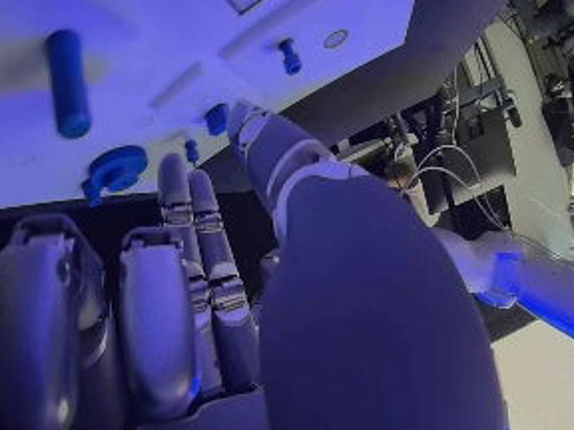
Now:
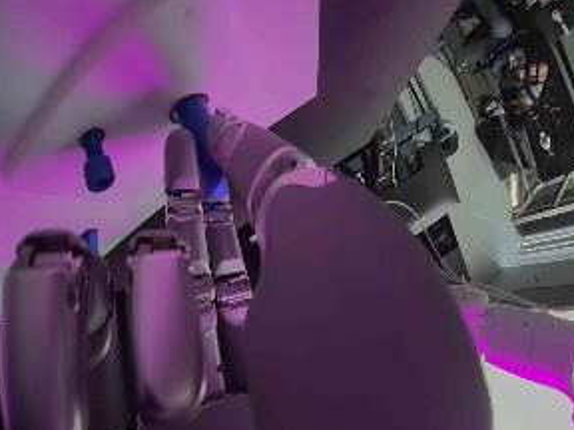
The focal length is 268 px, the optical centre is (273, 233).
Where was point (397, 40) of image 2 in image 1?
[463, 13]
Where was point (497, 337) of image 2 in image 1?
[528, 281]
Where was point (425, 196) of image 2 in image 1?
[482, 162]
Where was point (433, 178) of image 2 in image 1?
[492, 146]
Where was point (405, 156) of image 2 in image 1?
[467, 119]
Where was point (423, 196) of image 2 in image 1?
[480, 162]
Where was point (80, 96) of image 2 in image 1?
[289, 20]
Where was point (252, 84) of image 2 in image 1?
[365, 32]
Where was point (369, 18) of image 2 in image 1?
out of view
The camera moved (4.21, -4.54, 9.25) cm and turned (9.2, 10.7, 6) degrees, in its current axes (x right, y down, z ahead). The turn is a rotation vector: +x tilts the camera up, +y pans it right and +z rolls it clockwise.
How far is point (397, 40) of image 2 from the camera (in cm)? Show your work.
Match in image 1: (463, 13)
Lens distortion: too large to triangulate
Depth by eye ≈ 21.2 cm
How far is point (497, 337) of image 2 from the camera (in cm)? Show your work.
Match in image 1: (528, 281)
Lens distortion: too large to triangulate
Depth by eye ≈ 32.8 cm
